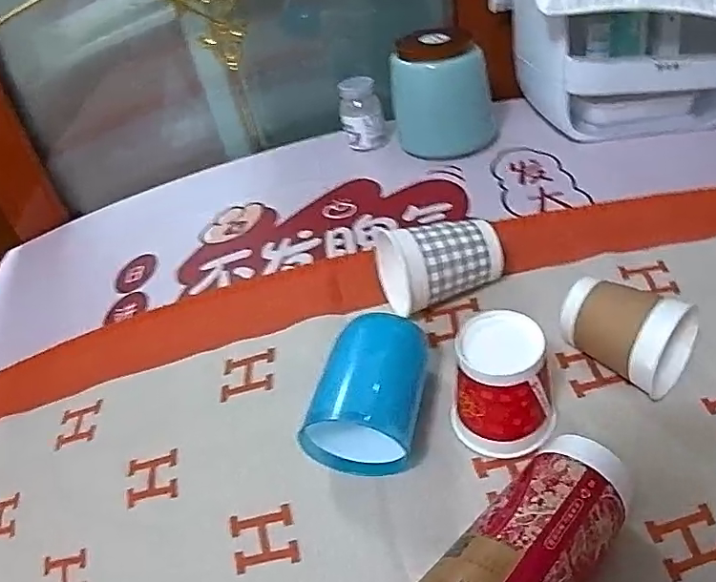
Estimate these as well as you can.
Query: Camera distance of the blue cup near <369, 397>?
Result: 14.5 in.
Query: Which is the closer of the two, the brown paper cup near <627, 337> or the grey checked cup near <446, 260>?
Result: The brown paper cup.
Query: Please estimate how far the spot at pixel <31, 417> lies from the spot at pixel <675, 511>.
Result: 22.9 in.
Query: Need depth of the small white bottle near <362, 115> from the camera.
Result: 28.0 in.
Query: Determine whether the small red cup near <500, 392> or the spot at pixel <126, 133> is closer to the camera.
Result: The small red cup near <500, 392>.
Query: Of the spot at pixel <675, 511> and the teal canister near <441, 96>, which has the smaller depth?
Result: The spot at pixel <675, 511>.
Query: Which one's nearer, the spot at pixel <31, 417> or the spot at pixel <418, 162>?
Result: The spot at pixel <31, 417>.
